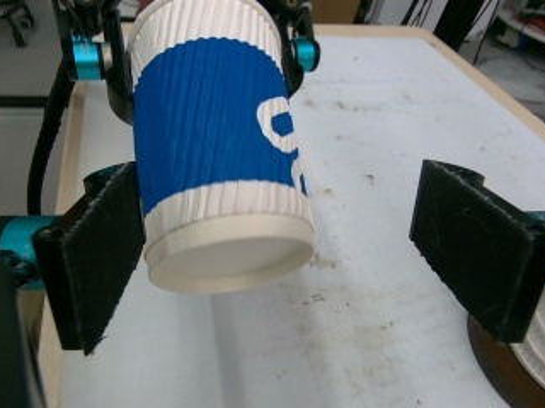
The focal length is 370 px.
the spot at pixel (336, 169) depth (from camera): 36 cm
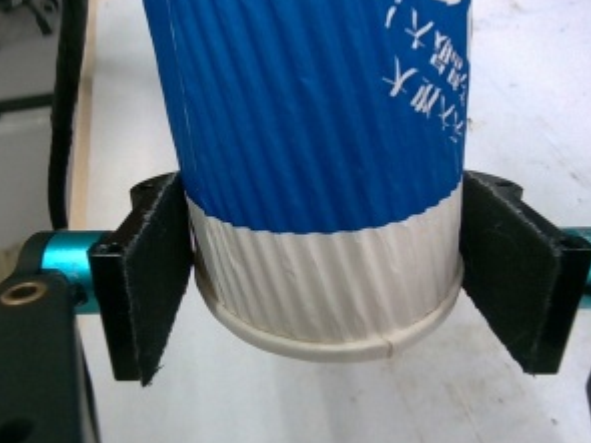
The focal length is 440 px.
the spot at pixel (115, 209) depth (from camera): 27 cm
